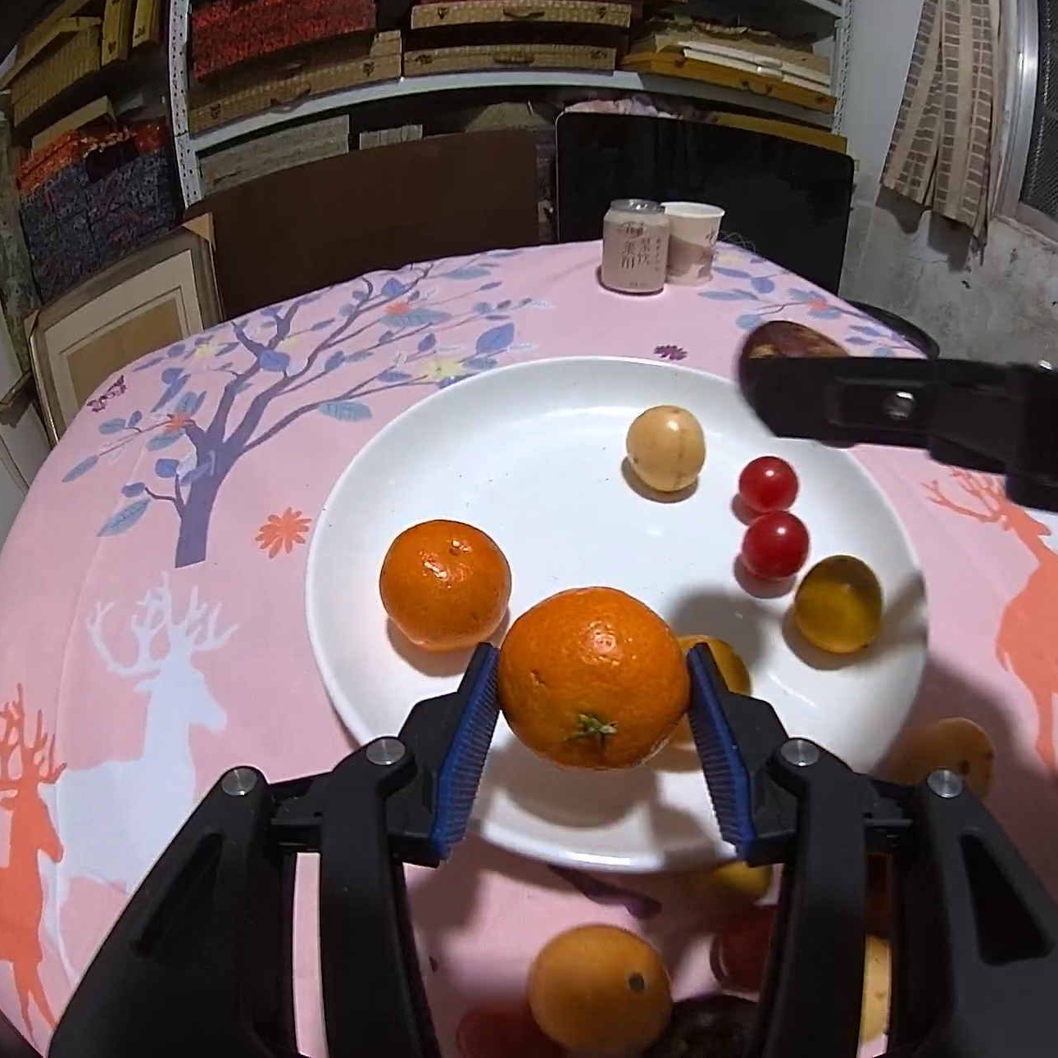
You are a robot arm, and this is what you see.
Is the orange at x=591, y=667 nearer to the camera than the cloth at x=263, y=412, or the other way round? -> orange
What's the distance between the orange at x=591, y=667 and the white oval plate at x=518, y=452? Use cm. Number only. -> 17.9
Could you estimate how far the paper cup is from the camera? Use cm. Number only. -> 43.1
